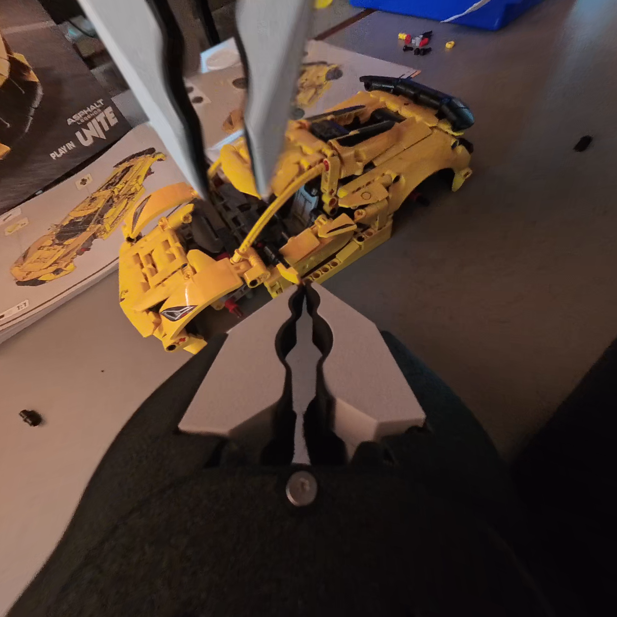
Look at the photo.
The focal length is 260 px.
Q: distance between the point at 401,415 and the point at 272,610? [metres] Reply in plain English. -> The 3D distance between the point at 401,415 and the point at 272,610 comes to 0.045 metres.
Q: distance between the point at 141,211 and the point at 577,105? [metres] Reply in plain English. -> The 3D distance between the point at 141,211 and the point at 577,105 comes to 0.383 metres.
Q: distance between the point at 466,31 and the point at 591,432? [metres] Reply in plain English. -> The 3D distance between the point at 466,31 and the point at 591,432 comes to 0.458 metres.
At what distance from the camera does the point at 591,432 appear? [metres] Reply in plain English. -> The distance between the lens and the point at 591,432 is 0.117 metres.
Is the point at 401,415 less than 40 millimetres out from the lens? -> no
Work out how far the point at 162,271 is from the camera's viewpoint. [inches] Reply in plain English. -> The point at 162,271 appears at a camera distance of 6.7 inches.
